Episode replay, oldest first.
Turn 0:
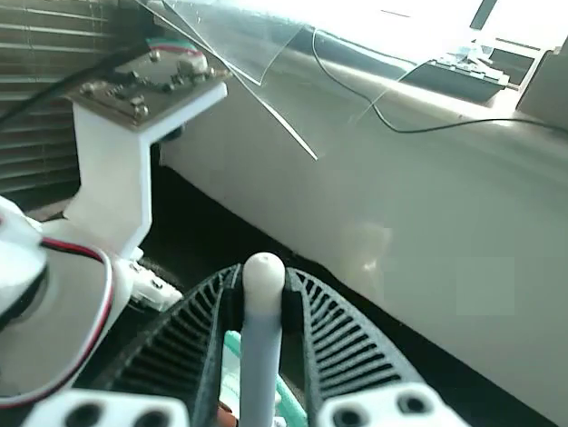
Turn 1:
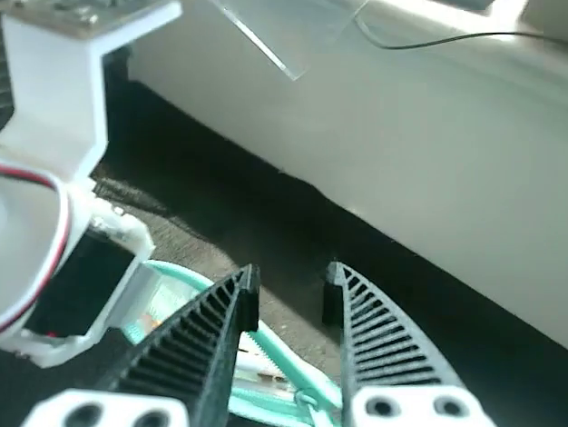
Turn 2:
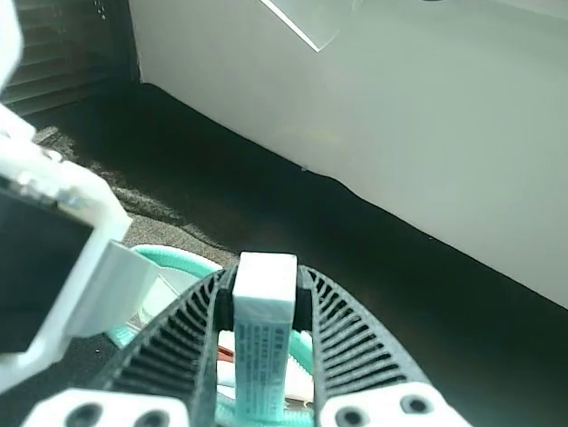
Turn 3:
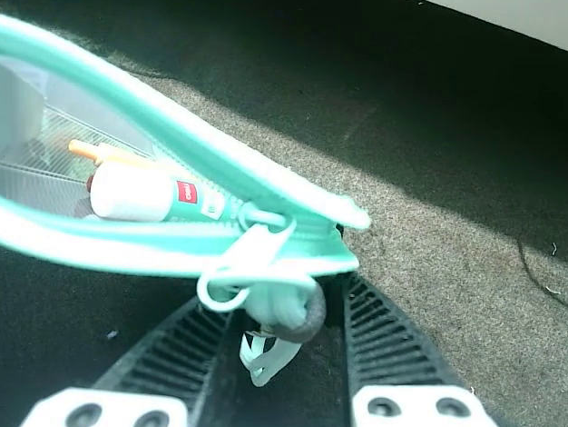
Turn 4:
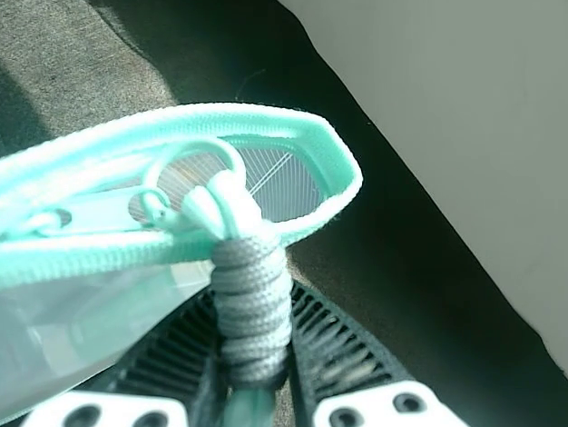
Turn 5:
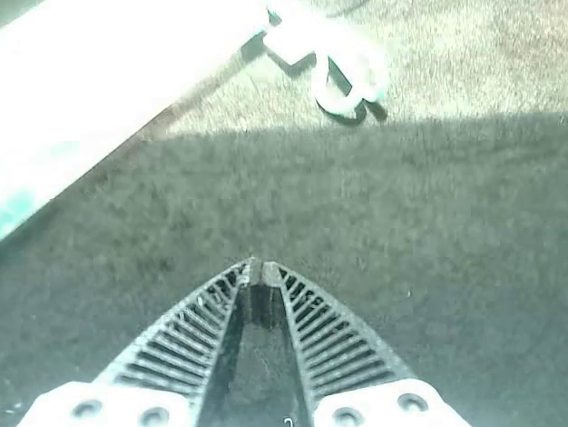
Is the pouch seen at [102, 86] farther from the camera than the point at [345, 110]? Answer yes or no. yes
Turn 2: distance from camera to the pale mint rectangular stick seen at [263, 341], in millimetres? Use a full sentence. Along the camera's viewing axis, the pale mint rectangular stick seen at [263, 341] is 124 mm out.
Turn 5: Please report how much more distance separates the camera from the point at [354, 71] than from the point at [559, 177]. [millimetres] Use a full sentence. The point at [354, 71] is farther from the camera than the point at [559, 177] by 40 mm.
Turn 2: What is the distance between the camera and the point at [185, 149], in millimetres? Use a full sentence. The distance from the camera to the point at [185, 149] is 551 mm.
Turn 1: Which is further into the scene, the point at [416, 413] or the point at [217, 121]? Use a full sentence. Of the point at [416, 413] and the point at [217, 121], the more remote from the camera is the point at [217, 121].
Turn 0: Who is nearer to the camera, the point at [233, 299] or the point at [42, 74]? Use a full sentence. In the depth comparison of the point at [233, 299] and the point at [42, 74], the closer one is the point at [233, 299].
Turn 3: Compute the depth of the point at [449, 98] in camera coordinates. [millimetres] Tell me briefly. The depth of the point at [449, 98] is 311 mm.
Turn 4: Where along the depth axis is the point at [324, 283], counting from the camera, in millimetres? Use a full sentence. The estimated depth of the point at [324, 283] from the camera is 347 mm.
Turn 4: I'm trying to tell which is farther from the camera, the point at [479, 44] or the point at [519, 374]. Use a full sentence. Given the point at [479, 44] and the point at [519, 374], the farther one from the lens is the point at [519, 374].
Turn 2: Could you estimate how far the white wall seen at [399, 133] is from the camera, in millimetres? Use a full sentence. The distance from the camera to the white wall seen at [399, 133] is 422 mm.
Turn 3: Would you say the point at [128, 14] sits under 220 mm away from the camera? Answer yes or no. no
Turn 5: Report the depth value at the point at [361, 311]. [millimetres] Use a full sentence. Relative to the camera, the point at [361, 311] sits at a depth of 165 mm.
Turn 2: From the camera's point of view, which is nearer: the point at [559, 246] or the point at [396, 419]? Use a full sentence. Comparing how far the point at [559, 246] and the point at [396, 419] are from the camera, the nearer is the point at [396, 419].
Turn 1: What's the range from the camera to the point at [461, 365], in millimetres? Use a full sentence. The point at [461, 365] appears at a camera distance of 404 mm.
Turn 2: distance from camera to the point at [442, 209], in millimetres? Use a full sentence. The point at [442, 209] appears at a camera distance of 431 mm.
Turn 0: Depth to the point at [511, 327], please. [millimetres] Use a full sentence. In camera coordinates, the point at [511, 327] has a depth of 434 mm.
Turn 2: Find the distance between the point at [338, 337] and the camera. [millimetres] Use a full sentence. Along the camera's viewing axis, the point at [338, 337] is 98 mm out.
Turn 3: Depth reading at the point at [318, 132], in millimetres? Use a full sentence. Along the camera's viewing axis, the point at [318, 132] is 311 mm out.
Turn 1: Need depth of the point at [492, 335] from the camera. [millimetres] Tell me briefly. The depth of the point at [492, 335] is 434 mm.
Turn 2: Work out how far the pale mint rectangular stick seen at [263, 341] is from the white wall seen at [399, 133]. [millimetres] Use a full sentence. The real-world distance between the pale mint rectangular stick seen at [263, 341] and the white wall seen at [399, 133] is approximately 346 mm.
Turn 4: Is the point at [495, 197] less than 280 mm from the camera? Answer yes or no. no
